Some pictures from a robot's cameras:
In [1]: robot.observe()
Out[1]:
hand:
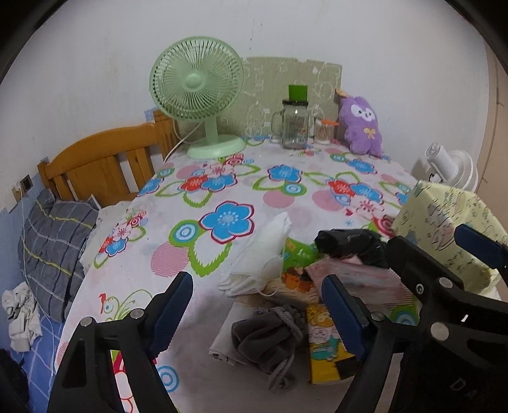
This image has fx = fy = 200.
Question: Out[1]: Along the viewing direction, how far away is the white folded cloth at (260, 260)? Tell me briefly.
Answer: Roughly 15.5 centimeters from the viewpoint.

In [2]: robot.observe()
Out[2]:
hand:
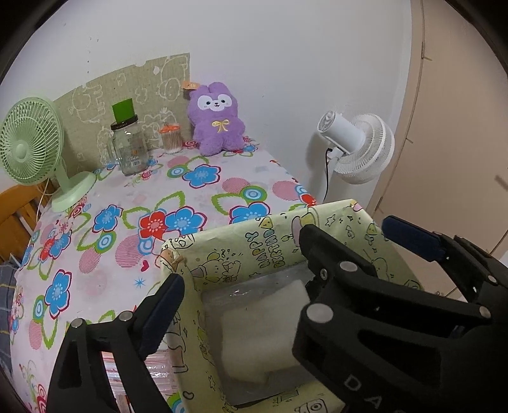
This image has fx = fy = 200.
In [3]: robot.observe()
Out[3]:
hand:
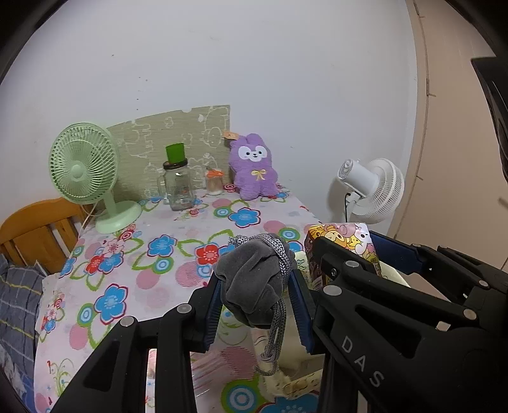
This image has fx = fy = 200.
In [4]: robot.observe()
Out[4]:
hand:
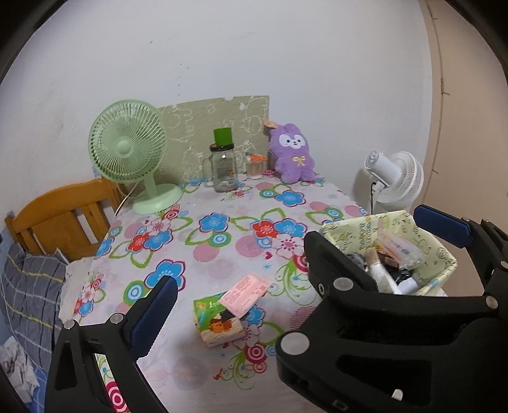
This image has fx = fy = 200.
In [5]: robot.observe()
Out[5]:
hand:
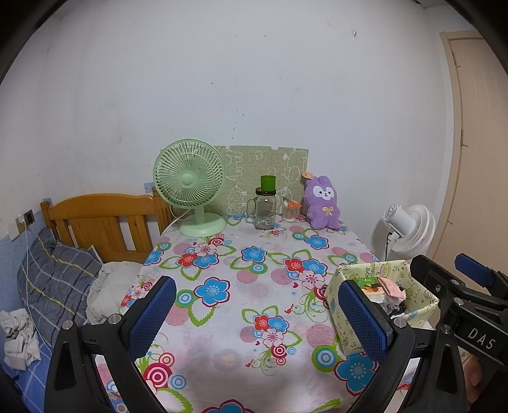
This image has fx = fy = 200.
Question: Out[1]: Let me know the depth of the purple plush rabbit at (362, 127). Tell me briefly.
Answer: I'd estimate 47.2 centimeters.

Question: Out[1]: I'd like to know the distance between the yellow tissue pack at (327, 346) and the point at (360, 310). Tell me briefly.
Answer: About 8.2 centimeters.

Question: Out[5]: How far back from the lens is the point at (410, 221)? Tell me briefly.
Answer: That's 70.1 centimeters.

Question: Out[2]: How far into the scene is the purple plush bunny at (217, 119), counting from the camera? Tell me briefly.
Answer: I'd say 42.6 centimeters.

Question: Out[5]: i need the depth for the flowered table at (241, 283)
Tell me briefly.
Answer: Maybe 44.7 centimeters.

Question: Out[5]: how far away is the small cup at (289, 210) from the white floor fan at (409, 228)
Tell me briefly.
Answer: About 58.8 centimeters.

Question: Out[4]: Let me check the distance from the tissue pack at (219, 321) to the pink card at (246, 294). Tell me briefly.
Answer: 5.6 centimeters or so.

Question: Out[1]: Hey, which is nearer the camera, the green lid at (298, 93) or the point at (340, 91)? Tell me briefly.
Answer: the green lid at (298, 93)

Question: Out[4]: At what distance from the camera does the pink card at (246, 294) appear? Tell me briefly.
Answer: Estimated at 26.4 centimeters.

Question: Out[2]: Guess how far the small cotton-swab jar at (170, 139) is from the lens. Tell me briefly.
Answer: Looks like 45.0 centimeters.

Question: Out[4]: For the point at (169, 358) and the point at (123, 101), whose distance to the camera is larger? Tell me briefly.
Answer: The point at (123, 101).

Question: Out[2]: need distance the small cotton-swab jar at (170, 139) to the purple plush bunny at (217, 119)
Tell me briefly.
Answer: The distance is about 13.7 centimeters.

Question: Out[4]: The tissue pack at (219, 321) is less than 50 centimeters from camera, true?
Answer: Yes.

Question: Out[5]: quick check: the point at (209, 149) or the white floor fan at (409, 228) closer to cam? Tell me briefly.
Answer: the point at (209, 149)

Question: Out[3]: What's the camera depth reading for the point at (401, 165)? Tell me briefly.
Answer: 89.1 centimeters or so.

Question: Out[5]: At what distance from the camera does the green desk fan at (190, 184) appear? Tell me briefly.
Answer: 52.0 centimeters or so.

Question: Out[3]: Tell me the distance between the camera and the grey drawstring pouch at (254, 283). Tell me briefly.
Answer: The depth is 9.4 centimeters.

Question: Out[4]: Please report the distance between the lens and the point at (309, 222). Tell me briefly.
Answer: 43.2 centimeters.

